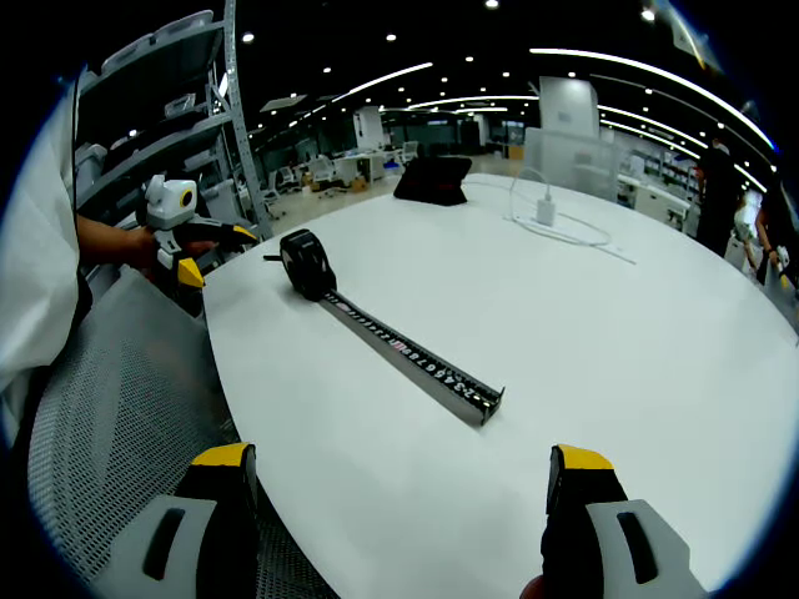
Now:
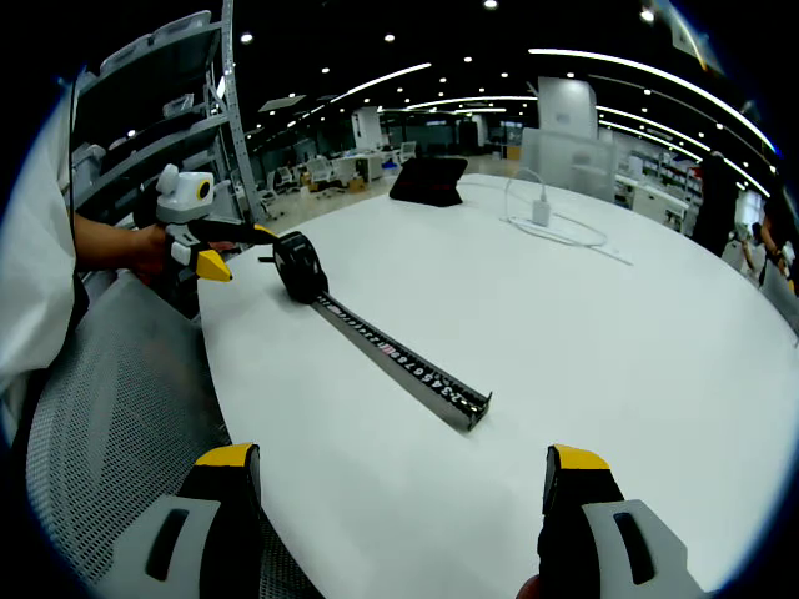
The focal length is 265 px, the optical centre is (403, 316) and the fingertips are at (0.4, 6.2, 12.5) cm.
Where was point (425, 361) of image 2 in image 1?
[436, 357]
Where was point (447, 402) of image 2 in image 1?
[460, 398]
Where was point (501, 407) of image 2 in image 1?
[512, 402]
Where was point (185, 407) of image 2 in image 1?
[191, 406]
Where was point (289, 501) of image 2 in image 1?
[291, 500]
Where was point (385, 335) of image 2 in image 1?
[395, 331]
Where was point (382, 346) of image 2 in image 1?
[393, 343]
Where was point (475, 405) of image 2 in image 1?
[488, 401]
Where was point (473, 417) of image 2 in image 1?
[487, 412]
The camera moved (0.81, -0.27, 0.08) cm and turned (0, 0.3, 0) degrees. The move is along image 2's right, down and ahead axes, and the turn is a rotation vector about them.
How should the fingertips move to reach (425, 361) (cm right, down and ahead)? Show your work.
Match in image 1: (436, 357)
Lens distortion: small
Corrected for the turn = (436, 357) rotated by (0, -0.3, 0) degrees = (435, 357)
Shift in x = 435 - 425 = 10 px
Pixels from centre = 435 - 403 = 32 px
Depth = (focal length · move right - pixels from centre · move ahead) / shift = (265 · 0.81 - 32 · 0.08) / 10 = (214.65 - 2.56) / 10 = 212.09 / 10 = 21.2 cm
Right of the camera = (x - centre x) · depth / focal length = (425 - 403) · 21.2 / 265 = 1.8 cm
Down from the camera = (y - centre y) · depth / focal length = (361 - 316) · 21.2 / 265 = 3.6 cm
Offset = (right, down, depth) - fingertips = (1.8, 3.6, 21.2) - (0.4, 6.2, 12.5) = (1.4, -2.6, 8.7) cm
If I closed now, would that point be between the fingertips? no
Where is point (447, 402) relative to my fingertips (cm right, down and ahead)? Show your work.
Match in image 1: (460, 398)
Lens distortion: small
Corrected for the turn = (460, 398) rotated by (0, -0.3, 0) degrees = (459, 398)
Shift in x = 459 - 447 = 12 px
Pixels from centre = 459 - 403 = 56 px
Depth = (focal length · move right - pixels from centre · move ahead) / shift = (265 · 0.81 - 56 · 0.08) / 12 = (214.65 - 4.48) / 12 = 210.17 / 12 = 17.5 cm
Right of the camera ≈ 3.1 cm
Down from the camera ≈ 6.0 cm
Offset = (right, down, depth) - fingertips = (3.1, 6.0, 17.5) - (0.4, 6.2, 12.5) = (2.7, -0.2, 5.0) cm
If I closed now, would that point be between the fingertips? no
